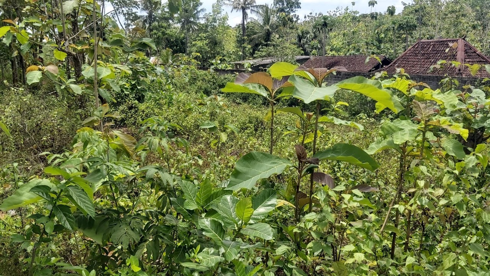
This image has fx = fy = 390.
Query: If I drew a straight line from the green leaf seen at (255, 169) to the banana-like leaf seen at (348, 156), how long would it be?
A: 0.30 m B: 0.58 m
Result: B
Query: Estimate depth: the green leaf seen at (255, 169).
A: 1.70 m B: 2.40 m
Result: B
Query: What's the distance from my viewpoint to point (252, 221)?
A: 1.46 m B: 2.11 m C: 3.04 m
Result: B
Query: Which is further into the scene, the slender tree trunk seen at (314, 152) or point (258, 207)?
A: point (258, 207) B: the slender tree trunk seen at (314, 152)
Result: B
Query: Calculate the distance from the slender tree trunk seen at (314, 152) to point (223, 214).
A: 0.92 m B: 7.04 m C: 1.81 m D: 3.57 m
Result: A
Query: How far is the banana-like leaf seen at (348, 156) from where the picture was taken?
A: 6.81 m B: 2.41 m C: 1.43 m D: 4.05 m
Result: B
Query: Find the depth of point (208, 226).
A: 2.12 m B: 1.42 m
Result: A
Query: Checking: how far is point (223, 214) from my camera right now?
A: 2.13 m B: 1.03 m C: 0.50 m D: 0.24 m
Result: A
